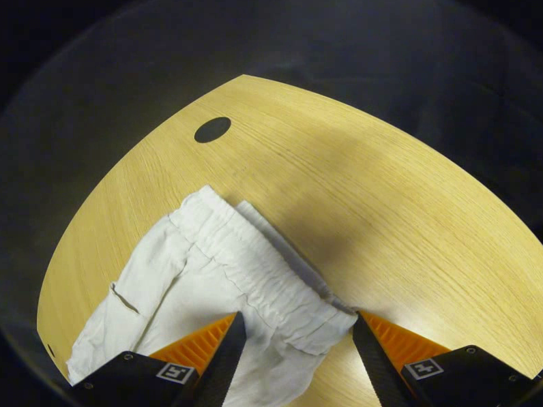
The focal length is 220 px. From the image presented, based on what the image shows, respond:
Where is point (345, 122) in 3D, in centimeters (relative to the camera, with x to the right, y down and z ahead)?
(9.8, -12.9, 27.0)

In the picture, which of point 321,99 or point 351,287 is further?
point 321,99

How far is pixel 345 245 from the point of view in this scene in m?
0.184

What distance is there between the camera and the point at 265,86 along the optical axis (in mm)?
370

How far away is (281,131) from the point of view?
288 millimetres

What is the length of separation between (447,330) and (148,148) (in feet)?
1.737

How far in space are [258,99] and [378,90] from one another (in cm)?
29.5

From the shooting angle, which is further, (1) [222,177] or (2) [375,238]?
(1) [222,177]

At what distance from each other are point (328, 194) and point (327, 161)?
0.050 meters

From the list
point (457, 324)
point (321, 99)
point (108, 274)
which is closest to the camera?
point (457, 324)

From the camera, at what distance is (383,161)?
0.222 metres

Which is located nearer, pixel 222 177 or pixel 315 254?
pixel 315 254

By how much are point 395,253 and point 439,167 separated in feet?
0.454

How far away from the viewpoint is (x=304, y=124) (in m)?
0.285

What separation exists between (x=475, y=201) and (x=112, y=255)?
0.486m

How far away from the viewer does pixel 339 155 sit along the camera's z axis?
0.241 m

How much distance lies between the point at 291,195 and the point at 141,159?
12.09 inches

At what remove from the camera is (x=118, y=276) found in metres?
0.235

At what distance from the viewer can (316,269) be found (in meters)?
0.179

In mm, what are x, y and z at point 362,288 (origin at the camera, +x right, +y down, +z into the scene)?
(76, 80, 159)

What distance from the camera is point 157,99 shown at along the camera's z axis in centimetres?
29.1

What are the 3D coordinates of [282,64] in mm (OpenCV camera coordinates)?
(13, -315, 351)

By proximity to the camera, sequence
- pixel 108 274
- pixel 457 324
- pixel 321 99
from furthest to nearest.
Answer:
1. pixel 321 99
2. pixel 108 274
3. pixel 457 324
